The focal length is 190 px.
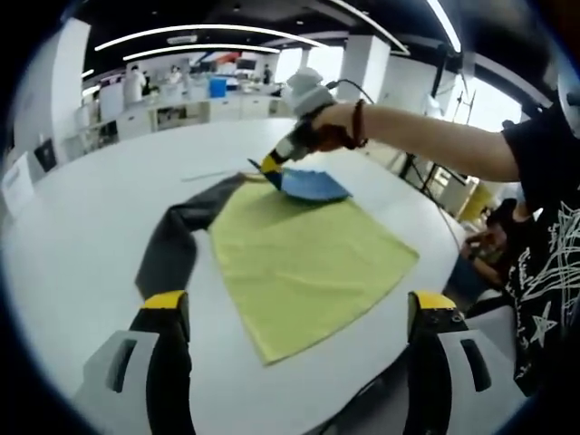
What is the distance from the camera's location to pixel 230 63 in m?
4.71

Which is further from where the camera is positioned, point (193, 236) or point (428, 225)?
point (428, 225)

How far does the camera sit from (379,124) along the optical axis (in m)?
0.23

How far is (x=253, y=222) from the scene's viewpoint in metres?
0.36

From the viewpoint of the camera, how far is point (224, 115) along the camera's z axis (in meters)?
1.97

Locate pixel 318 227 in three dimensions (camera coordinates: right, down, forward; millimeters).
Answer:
(43, 27, 384)

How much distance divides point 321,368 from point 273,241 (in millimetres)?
223

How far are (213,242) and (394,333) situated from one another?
332 millimetres

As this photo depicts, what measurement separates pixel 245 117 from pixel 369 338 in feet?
8.25

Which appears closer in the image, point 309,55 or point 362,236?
point 362,236

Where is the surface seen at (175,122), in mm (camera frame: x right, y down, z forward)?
(-2717, -2040, 3305)

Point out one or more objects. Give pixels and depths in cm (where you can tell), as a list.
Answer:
- garment (308, 263): 31.1 cm
- white desk (82, 263)
- dark grey sleeve (177, 240): 28.5 cm

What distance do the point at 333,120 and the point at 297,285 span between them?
0.25 metres

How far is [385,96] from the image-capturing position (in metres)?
4.02

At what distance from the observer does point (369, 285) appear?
0.956ft

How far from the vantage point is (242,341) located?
0.20 m

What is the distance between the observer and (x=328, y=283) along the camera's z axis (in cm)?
28.7
